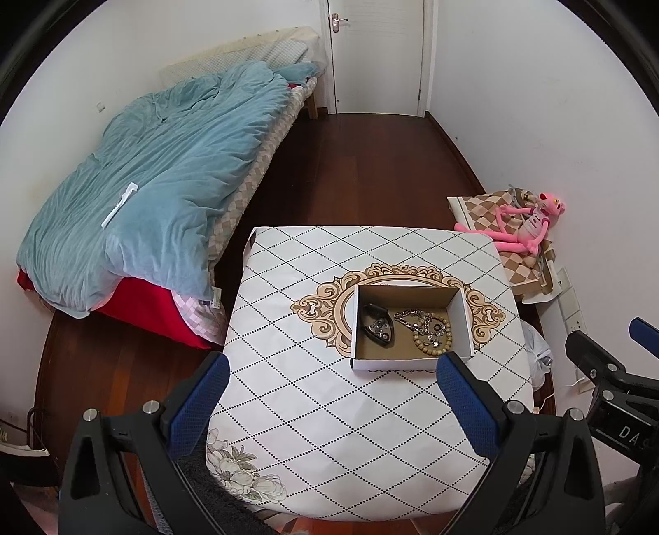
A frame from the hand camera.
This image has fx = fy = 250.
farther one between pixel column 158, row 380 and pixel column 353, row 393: Pixel column 158, row 380.
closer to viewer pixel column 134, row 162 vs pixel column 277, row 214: Pixel column 134, row 162.
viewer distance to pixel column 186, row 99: 1.210 m.
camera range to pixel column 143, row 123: 1.072 m.
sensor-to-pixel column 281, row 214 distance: 1.227 m.
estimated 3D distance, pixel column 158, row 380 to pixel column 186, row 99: 1.748 m.
